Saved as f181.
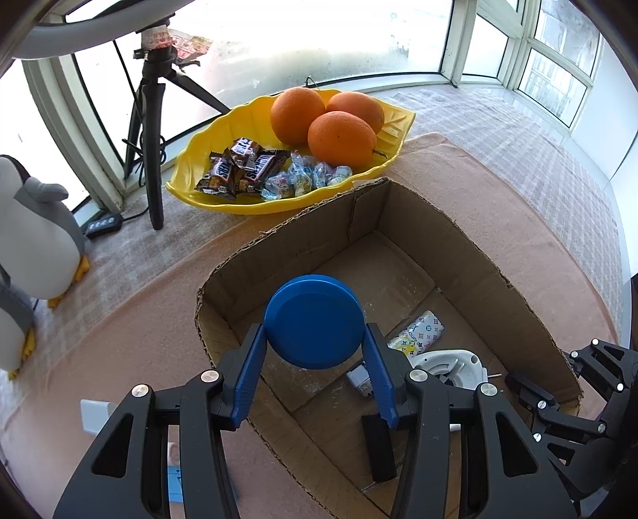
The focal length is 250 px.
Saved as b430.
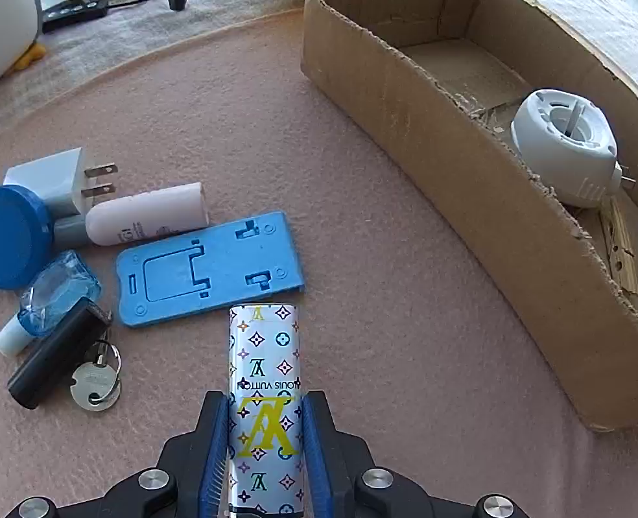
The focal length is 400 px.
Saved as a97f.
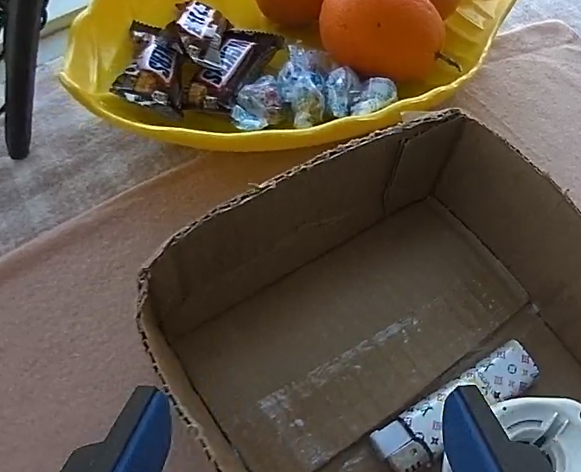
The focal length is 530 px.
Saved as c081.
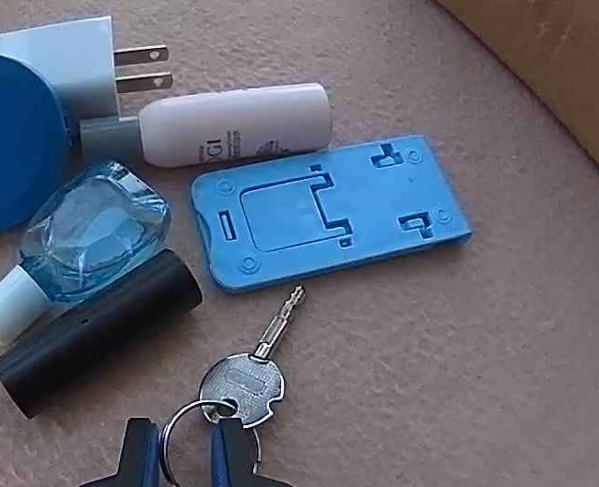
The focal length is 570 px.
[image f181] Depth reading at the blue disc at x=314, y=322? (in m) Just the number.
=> 0.110
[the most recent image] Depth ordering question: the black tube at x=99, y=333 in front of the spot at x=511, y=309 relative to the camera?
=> yes
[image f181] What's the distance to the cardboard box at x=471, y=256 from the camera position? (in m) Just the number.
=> 0.149
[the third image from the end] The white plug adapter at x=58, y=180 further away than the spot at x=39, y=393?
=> yes
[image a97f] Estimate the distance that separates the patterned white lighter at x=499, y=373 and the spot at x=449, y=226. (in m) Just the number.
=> 0.083
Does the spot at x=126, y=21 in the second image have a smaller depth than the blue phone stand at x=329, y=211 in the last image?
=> no
